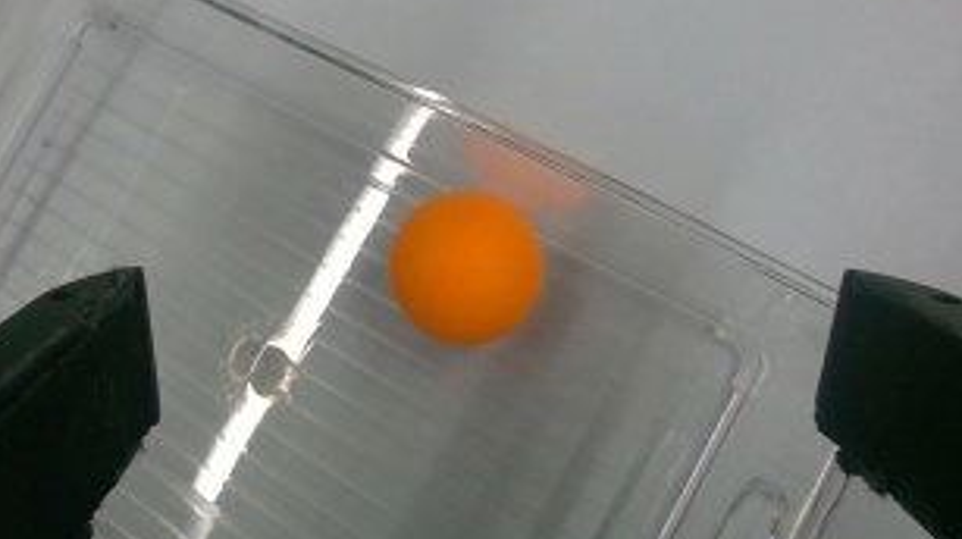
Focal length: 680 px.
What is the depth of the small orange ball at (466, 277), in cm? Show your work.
Physical size: about 3.9 cm
Edge pixels: (466, 192), (466, 343)
Apparent size = 343 - 192 = 151 px
Depth = focal length * physical size / apparent size = 680 * 3.9 / 151 = 17.6 cm
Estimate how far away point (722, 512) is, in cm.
18.6
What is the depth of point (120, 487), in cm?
22.1
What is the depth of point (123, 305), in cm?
7.9
